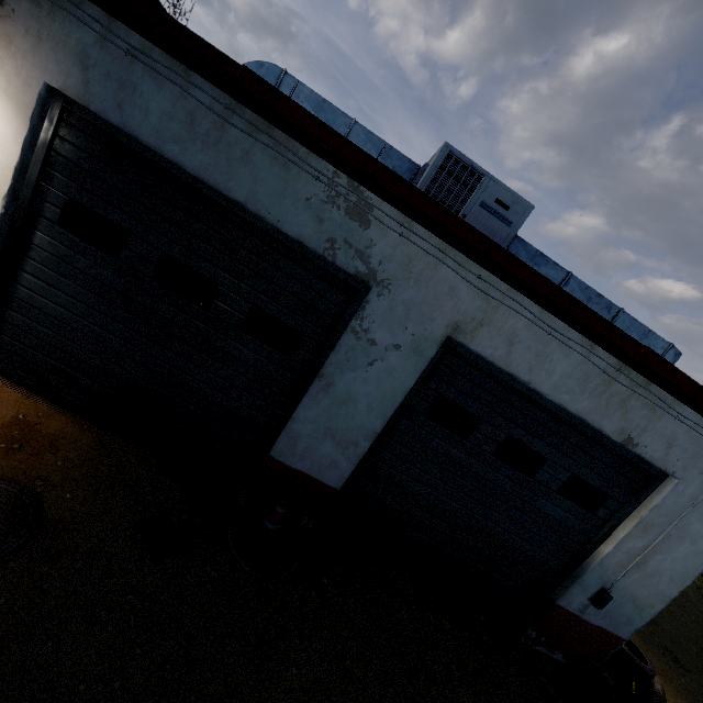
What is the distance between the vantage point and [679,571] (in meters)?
4.88

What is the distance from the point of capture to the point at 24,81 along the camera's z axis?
3262 millimetres

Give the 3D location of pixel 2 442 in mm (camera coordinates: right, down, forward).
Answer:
(-3542, 920, 3570)

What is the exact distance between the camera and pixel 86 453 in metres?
3.95

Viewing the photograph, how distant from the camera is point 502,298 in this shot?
3836mm

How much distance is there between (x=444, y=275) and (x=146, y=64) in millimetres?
3434

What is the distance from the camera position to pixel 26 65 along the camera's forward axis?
323cm

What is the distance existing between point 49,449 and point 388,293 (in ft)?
13.1

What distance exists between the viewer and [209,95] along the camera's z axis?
3.28m

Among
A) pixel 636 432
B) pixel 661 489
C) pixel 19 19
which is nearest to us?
pixel 19 19

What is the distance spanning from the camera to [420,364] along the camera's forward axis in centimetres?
403

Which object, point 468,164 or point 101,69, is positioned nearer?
point 101,69

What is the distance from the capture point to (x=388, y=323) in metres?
3.90

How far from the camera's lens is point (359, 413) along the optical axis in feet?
13.8

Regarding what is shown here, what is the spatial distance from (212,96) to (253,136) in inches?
19.3

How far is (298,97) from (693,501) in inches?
284

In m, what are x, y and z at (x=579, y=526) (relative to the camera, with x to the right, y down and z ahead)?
(3.15, 2.42, 4.86)

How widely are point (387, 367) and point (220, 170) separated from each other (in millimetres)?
2667

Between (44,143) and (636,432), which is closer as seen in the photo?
(44,143)

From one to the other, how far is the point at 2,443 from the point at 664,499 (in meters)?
7.71

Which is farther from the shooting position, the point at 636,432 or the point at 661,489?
the point at 661,489

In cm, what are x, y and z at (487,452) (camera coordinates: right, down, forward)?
(175, 130, 454)

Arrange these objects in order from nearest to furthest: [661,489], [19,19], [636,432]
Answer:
[19,19], [636,432], [661,489]
